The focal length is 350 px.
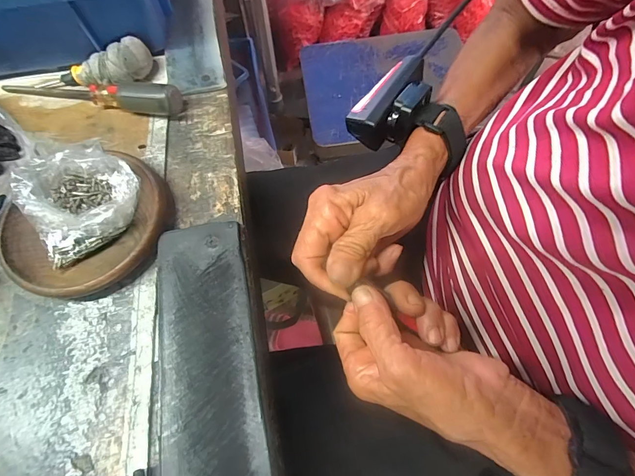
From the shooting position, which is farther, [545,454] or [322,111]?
[322,111]

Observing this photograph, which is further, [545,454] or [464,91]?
[464,91]

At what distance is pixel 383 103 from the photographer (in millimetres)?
263

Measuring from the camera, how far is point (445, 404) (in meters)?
0.164

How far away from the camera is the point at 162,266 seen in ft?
0.784

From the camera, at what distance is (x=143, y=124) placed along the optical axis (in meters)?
0.309

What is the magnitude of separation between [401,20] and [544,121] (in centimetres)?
111.8

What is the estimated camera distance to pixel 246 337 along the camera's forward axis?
215mm

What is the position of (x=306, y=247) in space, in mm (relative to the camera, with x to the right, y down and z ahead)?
(-7, 7, 219)

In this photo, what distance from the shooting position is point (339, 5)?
111.9cm

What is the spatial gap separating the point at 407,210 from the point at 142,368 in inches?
7.73

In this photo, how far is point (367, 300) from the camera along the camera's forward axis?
0.669 feet

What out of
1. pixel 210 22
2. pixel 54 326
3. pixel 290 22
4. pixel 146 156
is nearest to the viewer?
pixel 54 326

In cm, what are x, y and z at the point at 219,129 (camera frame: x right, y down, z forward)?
(-8.4, -9.2, 30.5)

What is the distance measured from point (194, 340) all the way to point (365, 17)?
1233 millimetres

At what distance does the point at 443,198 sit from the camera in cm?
29.2

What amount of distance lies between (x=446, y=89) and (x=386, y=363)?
22.1 cm

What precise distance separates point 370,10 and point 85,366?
1.233 meters

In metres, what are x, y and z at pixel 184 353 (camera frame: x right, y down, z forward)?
(-0.082, 0.072, 0.212)

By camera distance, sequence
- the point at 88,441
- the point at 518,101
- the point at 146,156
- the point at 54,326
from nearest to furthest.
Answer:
the point at 88,441 < the point at 54,326 < the point at 518,101 < the point at 146,156

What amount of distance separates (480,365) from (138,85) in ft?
1.070

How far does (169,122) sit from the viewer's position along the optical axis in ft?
1.006

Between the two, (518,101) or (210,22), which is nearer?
(518,101)
